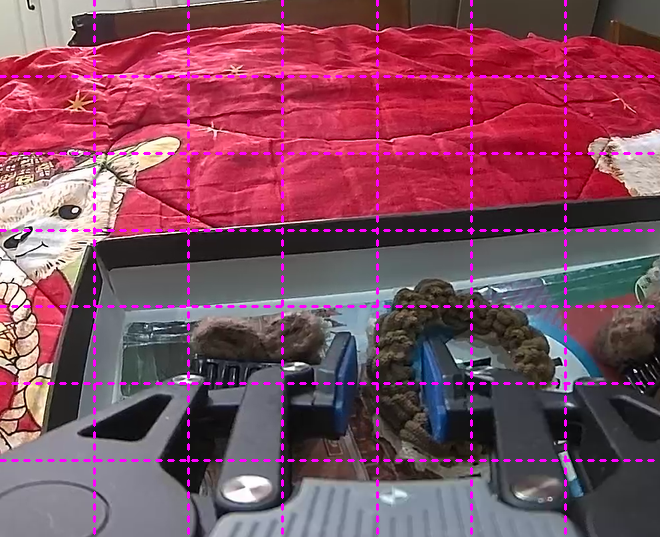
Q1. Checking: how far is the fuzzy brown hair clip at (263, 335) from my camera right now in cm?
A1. roughly 15.3 cm

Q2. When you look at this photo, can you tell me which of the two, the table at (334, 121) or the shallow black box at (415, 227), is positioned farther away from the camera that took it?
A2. the table

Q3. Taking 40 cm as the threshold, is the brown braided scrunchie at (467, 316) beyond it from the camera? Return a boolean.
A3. false

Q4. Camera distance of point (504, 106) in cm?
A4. roughly 35.8 cm

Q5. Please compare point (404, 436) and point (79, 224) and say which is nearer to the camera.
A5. point (404, 436)

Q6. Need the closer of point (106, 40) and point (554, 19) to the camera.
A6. point (106, 40)

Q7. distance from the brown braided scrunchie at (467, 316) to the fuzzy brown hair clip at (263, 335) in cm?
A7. roughly 7.4 cm

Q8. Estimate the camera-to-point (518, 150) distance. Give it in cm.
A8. roughly 30.9 cm

